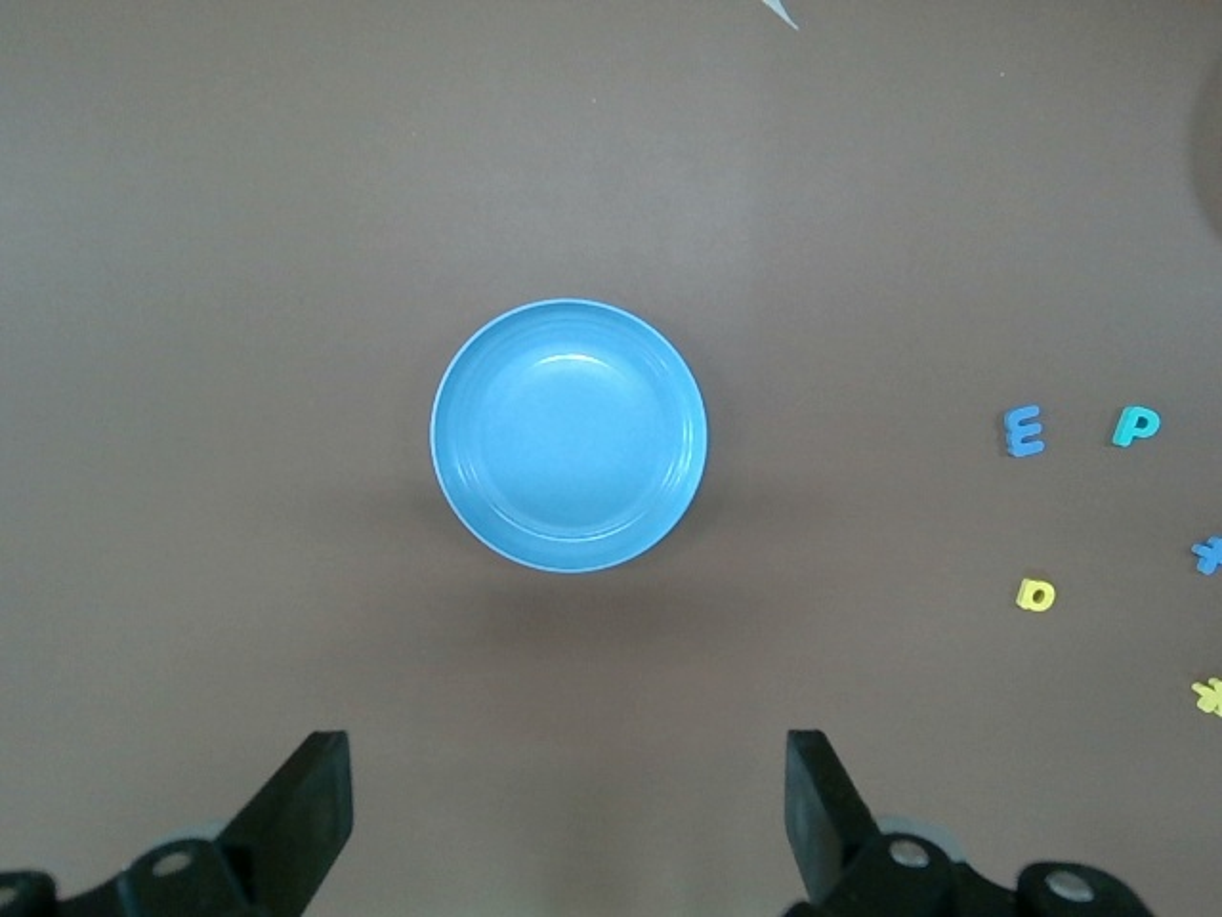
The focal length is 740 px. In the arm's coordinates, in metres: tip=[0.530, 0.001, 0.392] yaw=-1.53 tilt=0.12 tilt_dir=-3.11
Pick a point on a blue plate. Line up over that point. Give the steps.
Blue plate: at (569, 430)
Going straight down, the gripper lands at: (603, 441)
Offset right in the picture ≈ -0.025 m
Offset up in the picture ≈ 0.009 m
Picture right, in the arm's axes = (cos(yaw), sin(yaw)) = (cos(-1.53), sin(-1.53)) = (0.041, -0.999)
Picture up, in the arm's axes = (-sin(yaw), cos(yaw)) = (0.999, 0.041)
Move = offset right × picture right + offset up × picture up = -0.025 × (0.041, -0.999) + 0.009 × (0.999, 0.041) = (0.008, 0.025) m
Goal = tip + move = (0.530, 0.001) + (0.008, 0.025) = (0.538, 0.026) m
Length of the move = √(0.008² + 0.025²) = 0.026 m
Lined up already (within 0.02 m)? 0.026 ≥ 0.02, so no
